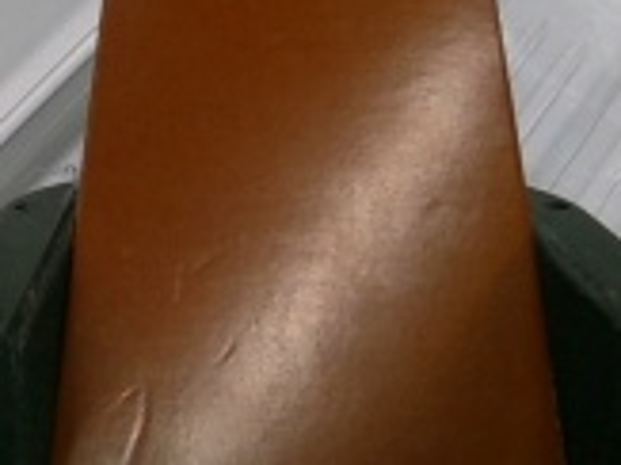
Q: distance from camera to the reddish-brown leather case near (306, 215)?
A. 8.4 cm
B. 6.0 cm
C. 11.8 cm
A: A
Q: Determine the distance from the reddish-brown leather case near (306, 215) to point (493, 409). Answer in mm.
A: 25 mm.
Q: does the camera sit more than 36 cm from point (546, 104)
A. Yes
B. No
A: B
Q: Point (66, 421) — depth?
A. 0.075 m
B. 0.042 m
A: A
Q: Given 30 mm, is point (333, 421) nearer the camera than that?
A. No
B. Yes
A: A
